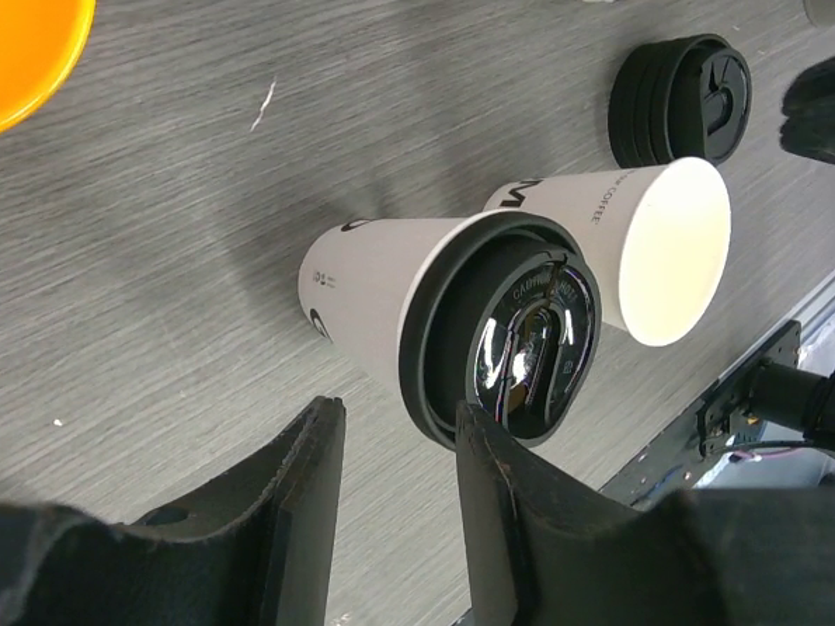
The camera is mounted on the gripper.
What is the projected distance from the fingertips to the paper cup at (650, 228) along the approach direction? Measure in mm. 111mm
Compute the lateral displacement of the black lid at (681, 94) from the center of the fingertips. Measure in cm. 16.9cm right
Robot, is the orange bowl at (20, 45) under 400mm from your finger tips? yep
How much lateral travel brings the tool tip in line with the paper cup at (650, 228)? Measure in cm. 11.1cm right
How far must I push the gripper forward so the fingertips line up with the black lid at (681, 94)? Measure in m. 0.241m
